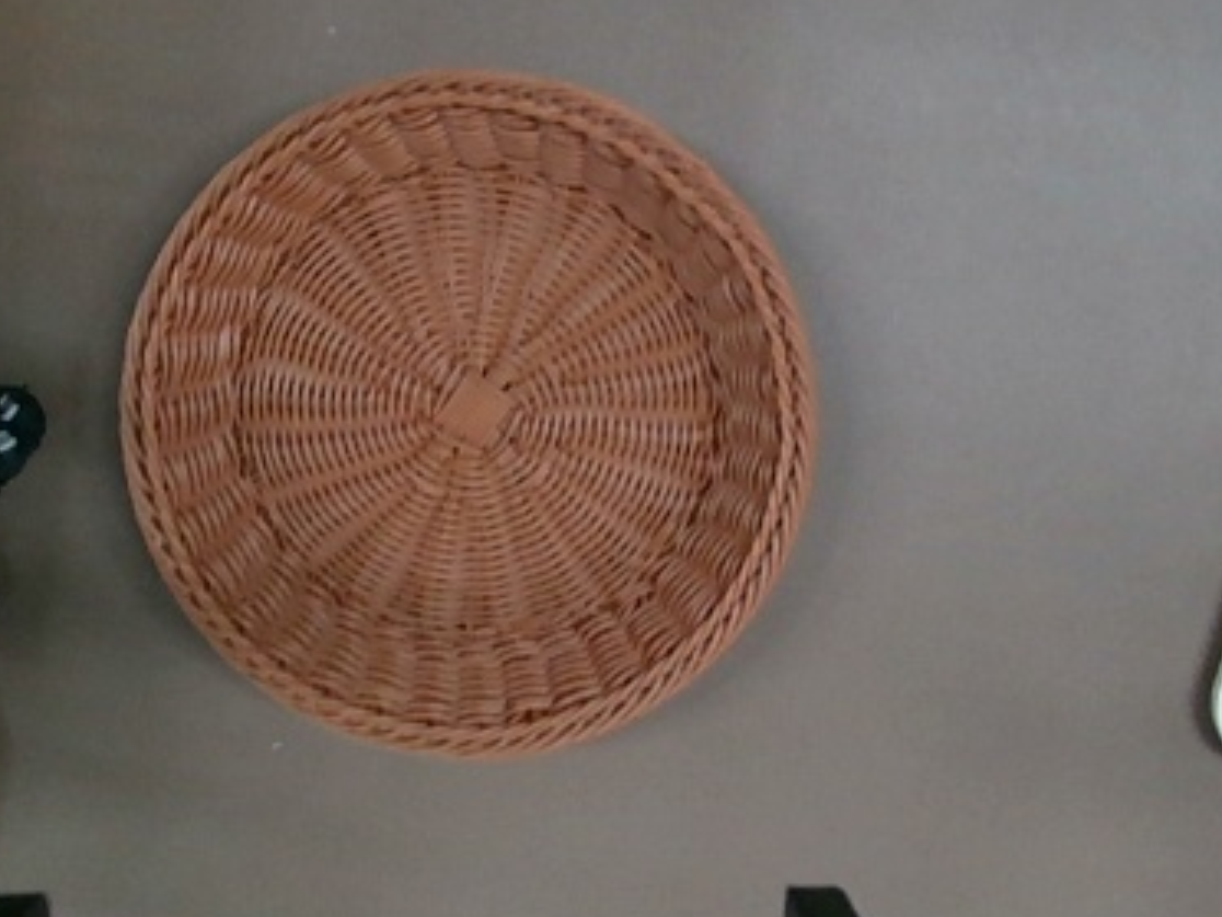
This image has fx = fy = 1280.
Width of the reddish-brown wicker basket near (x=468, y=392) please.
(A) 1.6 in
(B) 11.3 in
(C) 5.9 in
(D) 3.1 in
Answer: B
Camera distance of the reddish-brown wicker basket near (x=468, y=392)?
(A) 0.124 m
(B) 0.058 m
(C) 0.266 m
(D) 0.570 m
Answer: D
